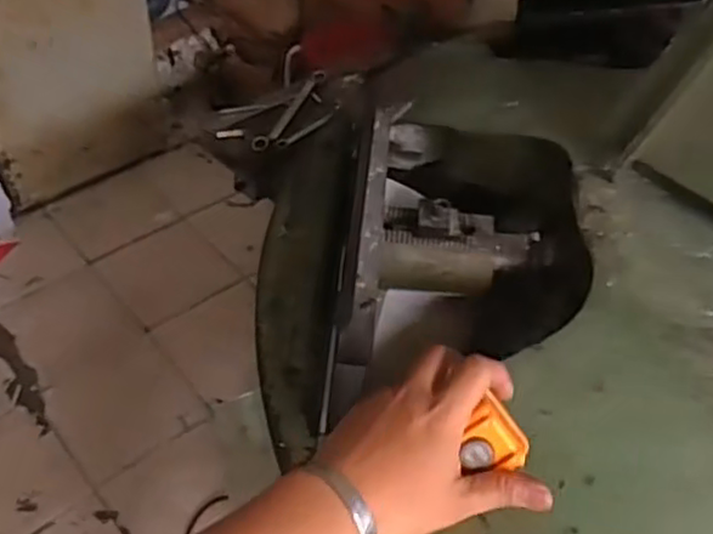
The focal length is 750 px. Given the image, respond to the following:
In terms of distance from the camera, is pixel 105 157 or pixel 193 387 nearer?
pixel 193 387

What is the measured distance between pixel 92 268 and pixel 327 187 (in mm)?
1184

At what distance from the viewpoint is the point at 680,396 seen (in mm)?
560

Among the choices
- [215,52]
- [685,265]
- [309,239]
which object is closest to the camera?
[685,265]

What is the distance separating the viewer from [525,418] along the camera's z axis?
1.874 feet

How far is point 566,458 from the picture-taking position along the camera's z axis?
55.4cm

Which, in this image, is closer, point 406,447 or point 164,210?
point 406,447

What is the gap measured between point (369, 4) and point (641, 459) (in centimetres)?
152.3

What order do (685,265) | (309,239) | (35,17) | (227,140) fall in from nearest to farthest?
1. (685,265)
2. (309,239)
3. (227,140)
4. (35,17)

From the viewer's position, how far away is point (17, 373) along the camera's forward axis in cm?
158.3

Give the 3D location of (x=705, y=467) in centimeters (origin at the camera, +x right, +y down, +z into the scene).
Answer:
(24.0, 13.9, 53.1)

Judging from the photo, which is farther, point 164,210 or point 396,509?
point 164,210

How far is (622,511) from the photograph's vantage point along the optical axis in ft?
1.74

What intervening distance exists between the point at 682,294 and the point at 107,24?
1.43m

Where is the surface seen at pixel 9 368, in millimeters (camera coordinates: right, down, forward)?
(-746, 218, 1587)

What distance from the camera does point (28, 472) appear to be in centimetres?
144.5

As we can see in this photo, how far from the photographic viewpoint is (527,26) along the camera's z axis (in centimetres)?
100.3

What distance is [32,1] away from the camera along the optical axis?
1.53m

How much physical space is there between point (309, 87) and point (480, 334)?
0.57 meters

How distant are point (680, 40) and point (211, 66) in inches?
60.69

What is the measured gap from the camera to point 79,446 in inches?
59.02

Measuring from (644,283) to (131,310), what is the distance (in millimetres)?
1309

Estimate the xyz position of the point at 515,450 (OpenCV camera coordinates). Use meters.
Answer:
(0.102, 0.118, 0.489)
